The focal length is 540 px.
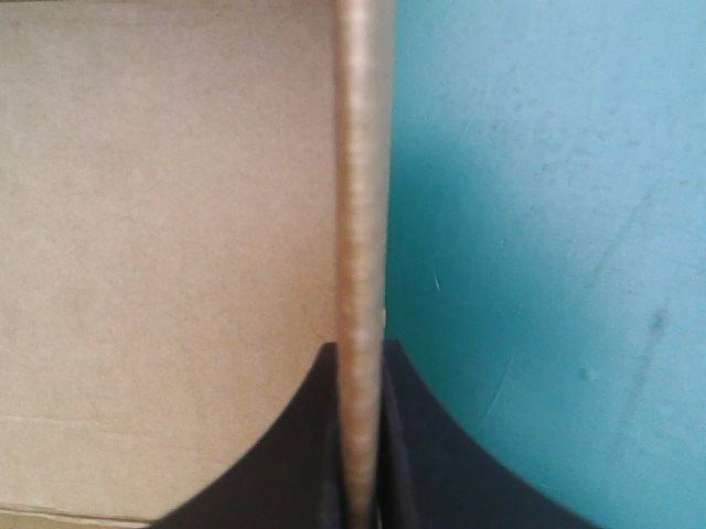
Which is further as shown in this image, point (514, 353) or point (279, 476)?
point (514, 353)

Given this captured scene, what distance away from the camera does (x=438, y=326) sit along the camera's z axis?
10.26 inches

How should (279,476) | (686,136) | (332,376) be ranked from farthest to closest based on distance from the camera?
(686,136) > (332,376) > (279,476)

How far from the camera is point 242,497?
65 mm

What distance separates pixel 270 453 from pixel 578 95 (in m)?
0.22

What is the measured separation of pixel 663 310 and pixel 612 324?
2.1 centimetres

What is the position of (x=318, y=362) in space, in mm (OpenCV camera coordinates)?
(-7, 24, 107)

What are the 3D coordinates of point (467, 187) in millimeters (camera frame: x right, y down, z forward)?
(54, -24, 256)

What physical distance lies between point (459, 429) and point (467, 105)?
19.8 cm

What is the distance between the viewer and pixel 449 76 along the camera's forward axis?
0.26 meters

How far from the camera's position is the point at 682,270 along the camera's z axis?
229 millimetres

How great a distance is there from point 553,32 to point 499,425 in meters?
0.18

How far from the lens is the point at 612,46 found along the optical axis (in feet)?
0.77

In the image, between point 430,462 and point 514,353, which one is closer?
point 430,462

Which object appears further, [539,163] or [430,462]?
[539,163]

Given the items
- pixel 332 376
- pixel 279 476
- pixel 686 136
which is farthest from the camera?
pixel 686 136

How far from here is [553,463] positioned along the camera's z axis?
0.24 meters

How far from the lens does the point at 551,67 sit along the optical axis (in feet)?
0.80

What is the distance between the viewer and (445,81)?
0.26 metres

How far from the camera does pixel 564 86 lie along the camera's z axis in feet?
0.80

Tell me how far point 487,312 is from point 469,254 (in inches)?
1.11

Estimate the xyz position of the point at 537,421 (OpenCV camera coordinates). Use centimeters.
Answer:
(8.4, 8.2, 24.7)

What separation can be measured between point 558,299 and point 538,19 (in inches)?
4.93
